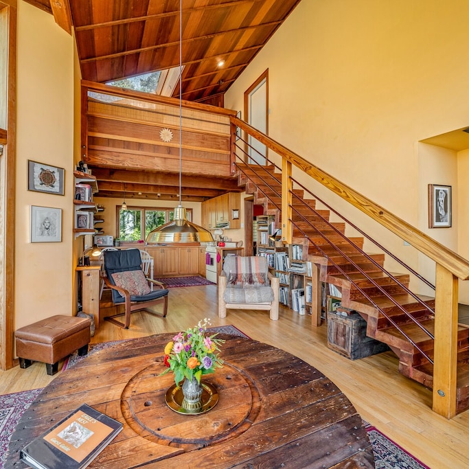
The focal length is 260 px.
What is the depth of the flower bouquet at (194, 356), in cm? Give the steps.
Endpoints: (164, 373), (216, 334)
Real size ≈ 29.1 cm
Size in pixels = √((216 - 164)² + (373 - 334)²) = 65 px
Depth = focal length · real size / size in pixels = 260 · 29.1 / 65 = 116.4 cm
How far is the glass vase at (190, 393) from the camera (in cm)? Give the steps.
Endpoints: (193, 377), (193, 413)
Real size ≈ 15.6 cm
Size in pixels = 413 - 377 = 36 px
Depth = focal length · real size / size in pixels = 260 · 15.6 / 36 = 112.7 cm
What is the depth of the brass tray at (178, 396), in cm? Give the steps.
Endpoints: (165, 401), (218, 395)
Real size ≈ 24.9 cm
Size in pixels = √((218 - 165)² + (401 - 395)²) = 53 px
Depth = focal length · real size / size in pixels = 260 · 24.9 / 53 = 122.2 cm
